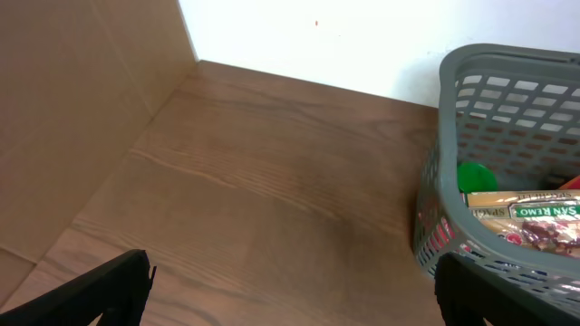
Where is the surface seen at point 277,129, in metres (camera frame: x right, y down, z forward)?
(-0.035, -0.078, 0.695)

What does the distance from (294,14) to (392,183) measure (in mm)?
419

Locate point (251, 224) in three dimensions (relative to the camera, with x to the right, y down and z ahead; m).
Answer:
(-0.080, 0.118, 0.568)

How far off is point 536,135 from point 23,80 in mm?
807

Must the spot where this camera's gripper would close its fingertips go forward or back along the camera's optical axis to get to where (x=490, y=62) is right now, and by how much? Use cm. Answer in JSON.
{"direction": "forward", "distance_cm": 30.0}

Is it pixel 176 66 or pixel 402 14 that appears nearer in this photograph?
pixel 402 14

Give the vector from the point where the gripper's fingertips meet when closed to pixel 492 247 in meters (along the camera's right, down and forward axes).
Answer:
(0.173, 0.039, 0.155)

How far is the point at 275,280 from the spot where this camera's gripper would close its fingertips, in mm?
449

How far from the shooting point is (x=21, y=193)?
0.49 m

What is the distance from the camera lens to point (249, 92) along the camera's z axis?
2.522 feet

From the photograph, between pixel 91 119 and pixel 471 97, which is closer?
pixel 471 97

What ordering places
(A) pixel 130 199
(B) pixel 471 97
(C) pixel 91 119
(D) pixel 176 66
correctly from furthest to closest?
(D) pixel 176 66 > (A) pixel 130 199 > (C) pixel 91 119 > (B) pixel 471 97

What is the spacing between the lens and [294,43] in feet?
2.31

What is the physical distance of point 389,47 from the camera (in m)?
0.62

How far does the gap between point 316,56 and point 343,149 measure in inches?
9.52

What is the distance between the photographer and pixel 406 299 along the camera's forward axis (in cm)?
48.2

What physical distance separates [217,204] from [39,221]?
1.030 ft

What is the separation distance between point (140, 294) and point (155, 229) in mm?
536

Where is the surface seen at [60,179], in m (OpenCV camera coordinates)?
(-0.435, 0.031, 0.545)

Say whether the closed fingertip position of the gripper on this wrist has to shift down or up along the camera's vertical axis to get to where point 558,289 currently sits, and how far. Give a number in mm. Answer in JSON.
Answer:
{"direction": "down", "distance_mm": 102}

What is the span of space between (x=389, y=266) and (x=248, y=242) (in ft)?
0.84

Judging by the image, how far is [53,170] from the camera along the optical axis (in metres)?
0.53

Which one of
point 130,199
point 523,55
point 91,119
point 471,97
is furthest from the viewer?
point 130,199

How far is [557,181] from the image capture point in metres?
0.52

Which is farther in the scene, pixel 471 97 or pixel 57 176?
pixel 57 176

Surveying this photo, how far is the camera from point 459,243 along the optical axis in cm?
31.9

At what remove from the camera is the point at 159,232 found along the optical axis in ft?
1.86
